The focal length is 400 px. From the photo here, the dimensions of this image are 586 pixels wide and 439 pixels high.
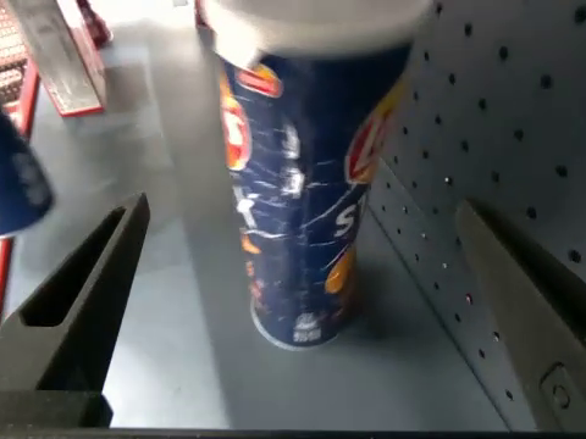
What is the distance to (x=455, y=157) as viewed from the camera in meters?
0.23

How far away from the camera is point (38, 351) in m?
0.07

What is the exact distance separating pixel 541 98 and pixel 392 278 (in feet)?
0.57

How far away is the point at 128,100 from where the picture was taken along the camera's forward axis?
475 mm

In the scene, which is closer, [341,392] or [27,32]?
[341,392]

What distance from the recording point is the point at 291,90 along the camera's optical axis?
0.12 metres

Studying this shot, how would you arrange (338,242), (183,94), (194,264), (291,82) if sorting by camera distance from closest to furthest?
(291,82) → (338,242) → (194,264) → (183,94)

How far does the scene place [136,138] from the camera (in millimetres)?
428

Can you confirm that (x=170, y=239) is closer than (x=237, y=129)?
No

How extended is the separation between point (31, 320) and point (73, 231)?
0.30 metres

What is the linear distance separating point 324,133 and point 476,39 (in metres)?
0.11

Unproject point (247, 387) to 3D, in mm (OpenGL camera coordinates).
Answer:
(-30, -110, -261)

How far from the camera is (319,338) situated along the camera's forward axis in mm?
253

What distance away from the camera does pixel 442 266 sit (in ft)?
0.87

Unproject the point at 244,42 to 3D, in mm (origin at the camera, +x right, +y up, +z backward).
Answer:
(-13, 49, -109)

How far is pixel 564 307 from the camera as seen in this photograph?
0.279 feet

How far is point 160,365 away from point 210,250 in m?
0.10

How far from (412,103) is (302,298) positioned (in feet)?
0.47

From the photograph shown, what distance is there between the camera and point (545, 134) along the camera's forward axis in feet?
0.55

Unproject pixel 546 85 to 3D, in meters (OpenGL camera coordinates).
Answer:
(0.101, 0.053, -0.163)

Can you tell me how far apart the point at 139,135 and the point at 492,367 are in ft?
1.27

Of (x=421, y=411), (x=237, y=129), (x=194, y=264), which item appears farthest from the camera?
(x=194, y=264)

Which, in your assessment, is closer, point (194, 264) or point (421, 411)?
point (421, 411)
